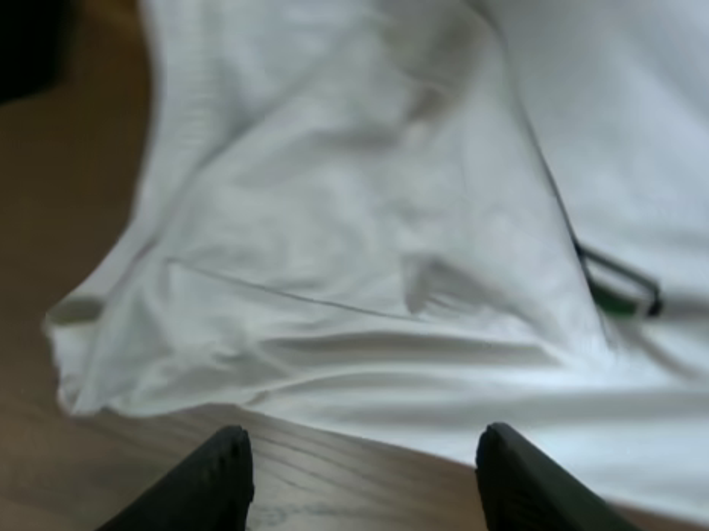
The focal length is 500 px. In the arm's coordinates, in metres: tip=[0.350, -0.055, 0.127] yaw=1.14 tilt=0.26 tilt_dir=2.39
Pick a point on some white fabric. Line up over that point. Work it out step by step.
White fabric: pixel (337, 283)
Where the gripper would land: (340, 289)
Error right in the picture ≈ -0.002 m
Error up in the picture ≈ 0.002 m
Picture right, in the arm's axes = (cos(yaw), sin(yaw)) = (cos(1.14), sin(1.14)) = (0.418, 0.909)
Picture up, in the arm's axes = (-sin(yaw), cos(yaw)) = (-0.909, 0.418)
Move = error right * picture right + error up * picture up = -0.002 * (0.418, 0.909) + 0.002 * (-0.909, 0.418) = (-0.003, -0.001) m
New position = tip + move = (0.350, -0.055) + (-0.003, -0.001) = (0.347, -0.056) m
Distance to move = sqrt((-0.003)^2 + (-0.001)^2) = 0.003 m
Lined up before the move (within 0.02 m)? 0.003 < 0.02, so yes
